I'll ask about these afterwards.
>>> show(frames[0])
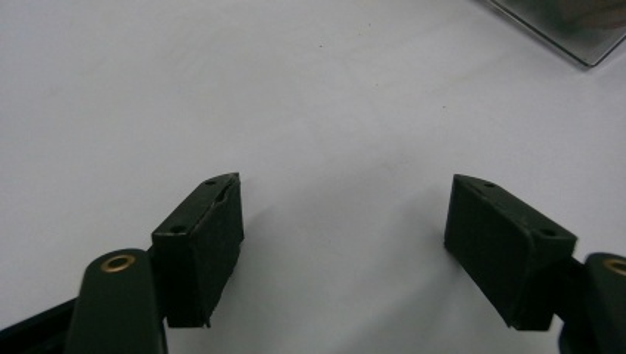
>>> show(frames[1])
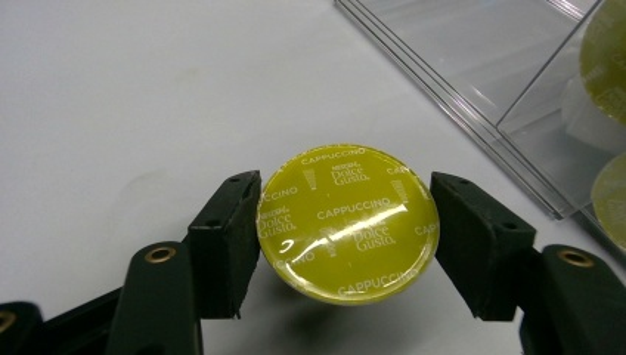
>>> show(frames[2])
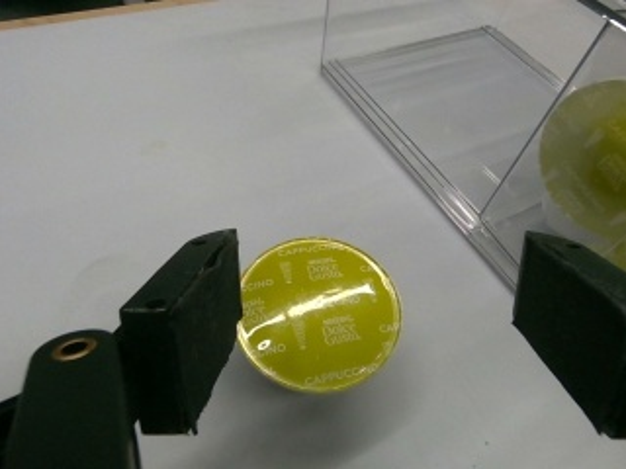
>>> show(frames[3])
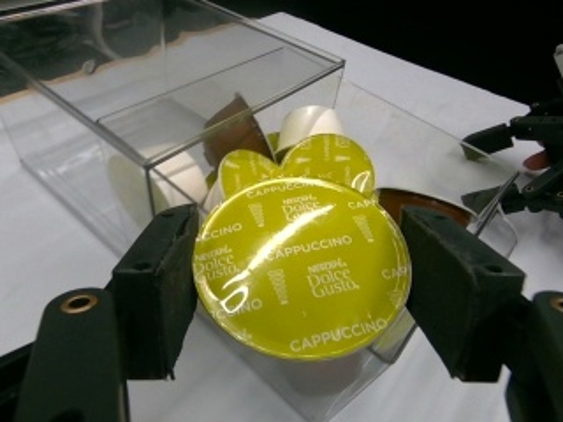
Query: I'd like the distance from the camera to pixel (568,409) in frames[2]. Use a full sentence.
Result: Pixel (568,409) in frames[2] appears at a camera distance of 236 millimeters.
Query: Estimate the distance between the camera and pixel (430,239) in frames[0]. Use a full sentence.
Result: The distance from the camera to pixel (430,239) in frames[0] comes out to 137 millimeters.
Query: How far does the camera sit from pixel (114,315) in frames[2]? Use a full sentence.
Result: Relative to the camera, pixel (114,315) in frames[2] sits at a depth of 239 millimeters.
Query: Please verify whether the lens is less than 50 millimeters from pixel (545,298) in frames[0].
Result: Nope.
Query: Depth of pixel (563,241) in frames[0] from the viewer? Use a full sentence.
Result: By my estimate, pixel (563,241) in frames[0] is 67 millimeters from the camera.
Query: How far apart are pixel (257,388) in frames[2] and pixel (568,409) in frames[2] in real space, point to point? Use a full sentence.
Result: The actual distance between pixel (257,388) in frames[2] and pixel (568,409) in frames[2] is close to 178 millimeters.
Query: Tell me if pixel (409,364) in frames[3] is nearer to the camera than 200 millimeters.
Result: Nope.
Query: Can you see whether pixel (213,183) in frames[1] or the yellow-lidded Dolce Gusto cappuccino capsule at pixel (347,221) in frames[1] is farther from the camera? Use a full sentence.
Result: Ranking pixel (213,183) in frames[1] and the yellow-lidded Dolce Gusto cappuccino capsule at pixel (347,221) in frames[1] by depth, the farther comes out as pixel (213,183) in frames[1].
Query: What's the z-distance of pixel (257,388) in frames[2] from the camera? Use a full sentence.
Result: In camera coordinates, pixel (257,388) in frames[2] has a depth of 223 millimeters.
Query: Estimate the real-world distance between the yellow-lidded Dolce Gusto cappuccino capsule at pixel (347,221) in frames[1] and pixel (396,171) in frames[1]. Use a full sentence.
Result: The real-world distance between the yellow-lidded Dolce Gusto cappuccino capsule at pixel (347,221) in frames[1] and pixel (396,171) in frames[1] is approximately 24 millimeters.
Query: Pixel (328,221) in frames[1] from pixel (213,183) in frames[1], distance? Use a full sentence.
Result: Going straight from pixel (328,221) in frames[1] to pixel (213,183) in frames[1] covers 105 millimeters.
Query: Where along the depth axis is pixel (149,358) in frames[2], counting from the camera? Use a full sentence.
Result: The image puts pixel (149,358) in frames[2] at a depth of 71 millimeters.
